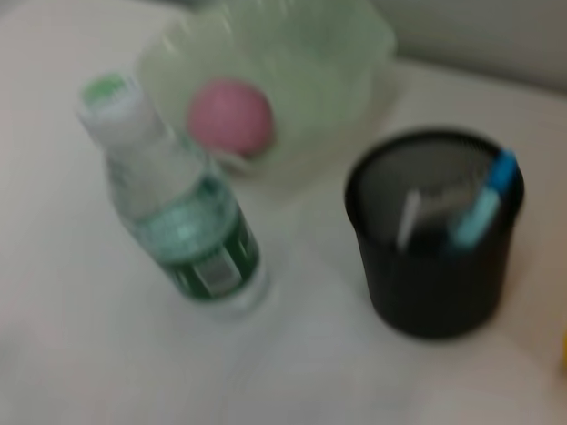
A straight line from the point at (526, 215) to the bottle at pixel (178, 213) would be 224 millimetres long.
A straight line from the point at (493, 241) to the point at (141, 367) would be 229 millimetres long.
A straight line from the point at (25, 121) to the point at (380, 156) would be 403 millimetres long.
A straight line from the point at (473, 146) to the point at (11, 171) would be 409 millimetres long.
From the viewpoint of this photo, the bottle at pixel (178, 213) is 277 millimetres away.
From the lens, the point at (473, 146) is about 278 millimetres away.
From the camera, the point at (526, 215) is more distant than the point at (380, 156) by 67 millimetres.
